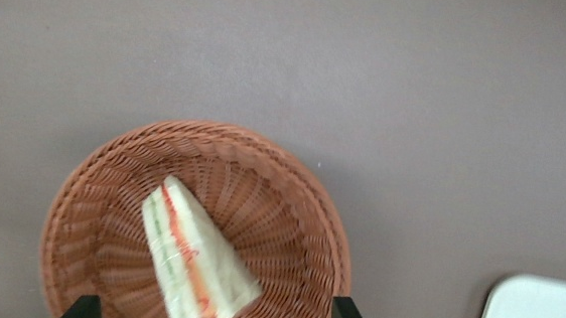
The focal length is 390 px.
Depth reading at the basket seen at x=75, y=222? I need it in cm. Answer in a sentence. The basket is at a depth of 37.9 cm.
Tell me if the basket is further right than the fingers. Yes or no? no
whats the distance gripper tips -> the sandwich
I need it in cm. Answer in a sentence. The separation between the fingertips and the sandwich measures 15.8 cm.
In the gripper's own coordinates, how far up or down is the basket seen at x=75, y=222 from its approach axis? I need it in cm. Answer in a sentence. The up/down offset of the basket seen at x=75, y=222 from the tool axis, in the tool frame, is 2.8 cm down.
